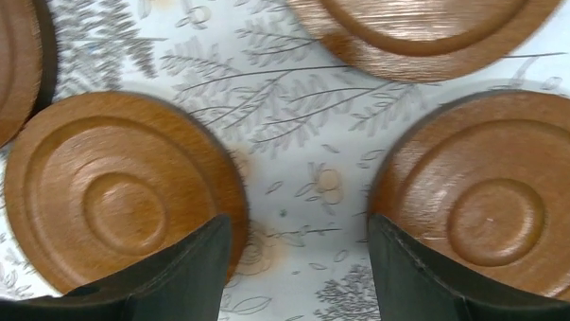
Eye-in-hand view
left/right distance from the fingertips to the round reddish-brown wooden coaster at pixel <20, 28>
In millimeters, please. 108 to the left
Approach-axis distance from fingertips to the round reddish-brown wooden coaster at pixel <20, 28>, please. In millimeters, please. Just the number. 53
